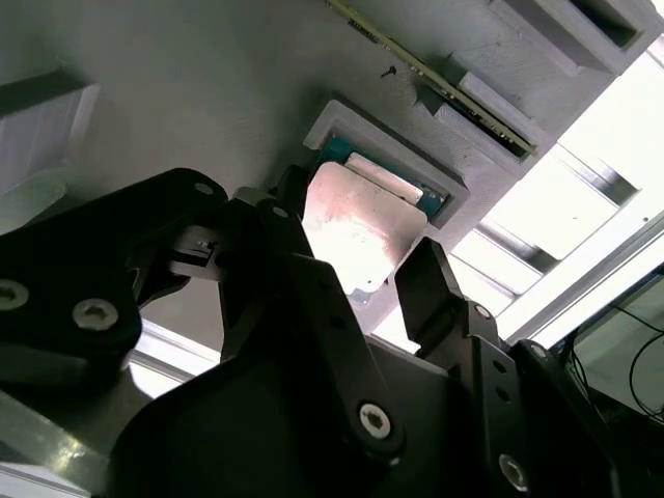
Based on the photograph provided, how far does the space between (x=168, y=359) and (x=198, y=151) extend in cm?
12.3

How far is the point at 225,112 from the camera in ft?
0.462

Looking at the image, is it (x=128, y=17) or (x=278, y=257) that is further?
(x=128, y=17)

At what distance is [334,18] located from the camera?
0.408 ft

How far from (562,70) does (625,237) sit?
0.265 feet

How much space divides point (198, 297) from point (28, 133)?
0.092 m

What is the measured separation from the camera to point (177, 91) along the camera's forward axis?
0.450 ft

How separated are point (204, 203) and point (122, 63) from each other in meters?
0.067

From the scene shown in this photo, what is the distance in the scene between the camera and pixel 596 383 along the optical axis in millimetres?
1221

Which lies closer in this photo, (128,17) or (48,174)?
(128,17)

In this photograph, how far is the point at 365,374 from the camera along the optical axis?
71mm

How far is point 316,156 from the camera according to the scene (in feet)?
0.482

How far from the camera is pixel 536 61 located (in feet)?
0.423

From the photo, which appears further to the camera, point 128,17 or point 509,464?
point 128,17

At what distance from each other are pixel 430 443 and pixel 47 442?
0.197ft

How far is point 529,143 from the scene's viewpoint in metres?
0.125

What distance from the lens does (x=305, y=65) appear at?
0.132m

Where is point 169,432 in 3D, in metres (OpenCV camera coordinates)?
(-0.022, 0.026, 0.056)

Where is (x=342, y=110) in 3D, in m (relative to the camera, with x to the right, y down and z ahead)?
(0.004, -0.042, 0.127)

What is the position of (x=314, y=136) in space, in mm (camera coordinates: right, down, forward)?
(-5, -35, 131)

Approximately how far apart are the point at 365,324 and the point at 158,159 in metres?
0.112

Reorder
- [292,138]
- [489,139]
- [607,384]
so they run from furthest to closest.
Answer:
[607,384] > [292,138] > [489,139]

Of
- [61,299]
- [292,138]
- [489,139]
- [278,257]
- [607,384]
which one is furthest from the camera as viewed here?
[607,384]
